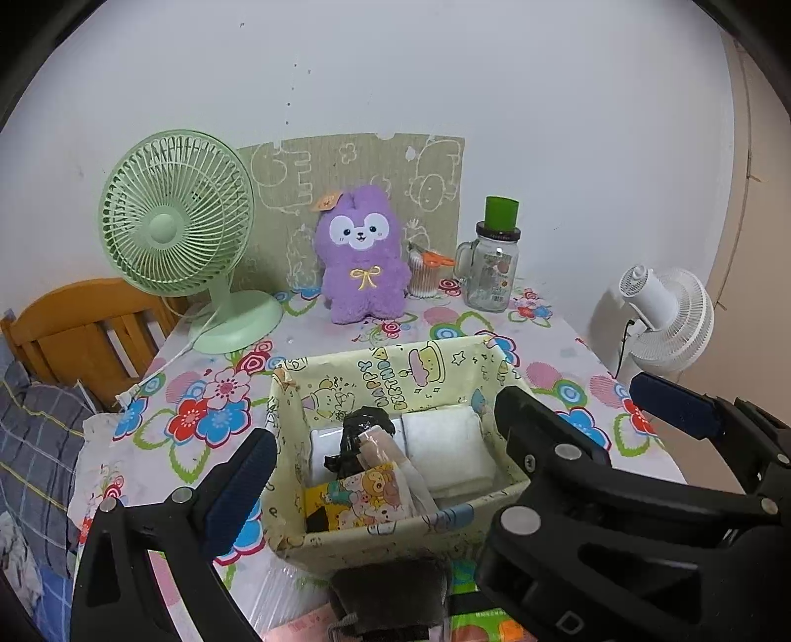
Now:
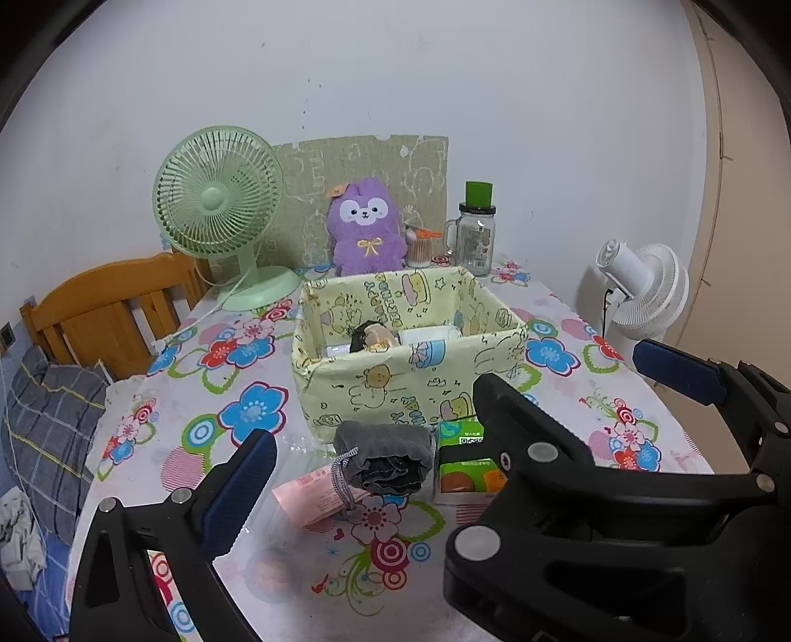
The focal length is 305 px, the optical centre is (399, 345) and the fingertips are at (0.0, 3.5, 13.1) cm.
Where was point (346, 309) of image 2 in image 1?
[334, 393]
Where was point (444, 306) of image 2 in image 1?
[461, 383]
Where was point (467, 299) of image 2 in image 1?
[493, 380]
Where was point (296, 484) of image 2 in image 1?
[288, 629]
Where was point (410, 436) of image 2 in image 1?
[418, 594]
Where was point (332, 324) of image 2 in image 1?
[317, 409]
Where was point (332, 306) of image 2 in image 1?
[316, 390]
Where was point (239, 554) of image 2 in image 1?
out of view
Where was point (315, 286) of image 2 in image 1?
[291, 367]
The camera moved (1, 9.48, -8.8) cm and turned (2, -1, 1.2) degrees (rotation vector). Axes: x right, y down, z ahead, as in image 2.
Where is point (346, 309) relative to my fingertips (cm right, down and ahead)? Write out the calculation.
In image 1: (334, 393)
Lens distortion: small
Corrected for the turn = (334, 393) rotated by (-2, 1, -1.2) degrees = (340, 405)
Shift in y = 405 - 309 = 96 px
Pixels from centre = 405 - 345 = 60 px
Depth = (focal length · move down - pixels from centre · move ahead) / shift = (305 · 9.48 - 60 · (-8.8)) / 96 = (2891.4 - (-528)) / 96 = 3419.4 / 96 = 35.6 cm
Right of the camera ≈ -6.3 cm
Down from the camera ≈ -4.3 cm
Offset = (right, down, depth) - fingertips = (-6.3, -4.3, 35.6) - (0.0, 3.5, 13.1) = (-6.3, -7.8, 22.5) cm
If I closed now, would that point be between the fingertips? no
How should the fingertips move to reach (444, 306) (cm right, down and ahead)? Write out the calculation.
In image 1: (461, 383)
Lens distortion: small
Corrected for the turn = (461, 383) rotated by (-2, 1, -1.2) degrees = (468, 393)
Shift in y = 393 - 306 = 87 px
Pixels from centre = 393 - 345 = 48 px
Depth = (focal length · move down - pixels from centre · move ahead) / shift = (305 · 9.48 - 48 · (-8.8)) / 87 = (2891.4 - (-422.4)) / 87 = 3313.8 / 87 = 38.1 cm
Right of the camera ≈ 5.8 cm
Down from the camera ≈ -4.9 cm
Offset = (right, down, depth) - fingertips = (5.8, -4.9, 38.1) - (0.0, 3.5, 13.1) = (5.8, -8.4, 25.0) cm
If I closed now, would that point be between the fingertips? no
